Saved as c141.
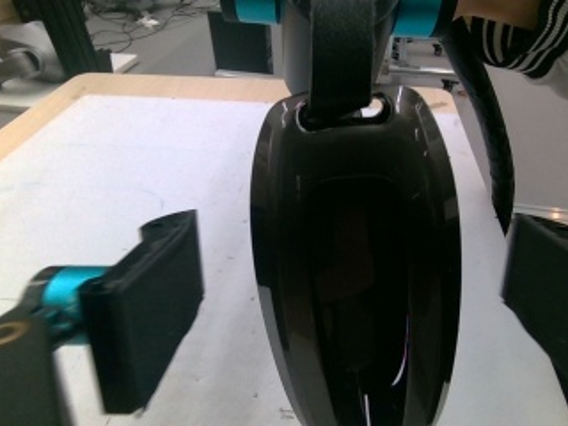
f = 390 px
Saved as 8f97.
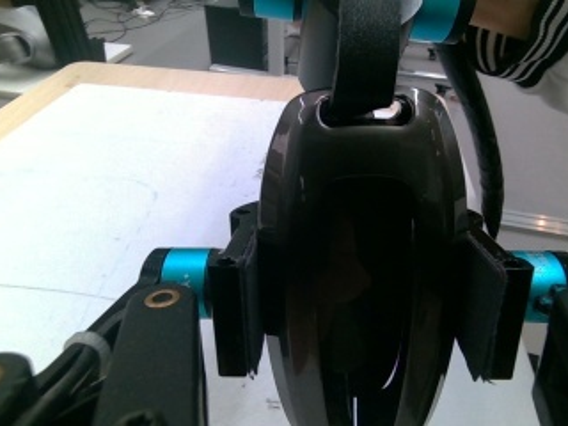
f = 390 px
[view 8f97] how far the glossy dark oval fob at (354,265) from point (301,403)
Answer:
0.037 m
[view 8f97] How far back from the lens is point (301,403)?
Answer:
0.091 m
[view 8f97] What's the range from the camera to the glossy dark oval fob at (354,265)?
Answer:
0.082 m
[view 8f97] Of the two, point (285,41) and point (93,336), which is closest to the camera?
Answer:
Point (93,336)
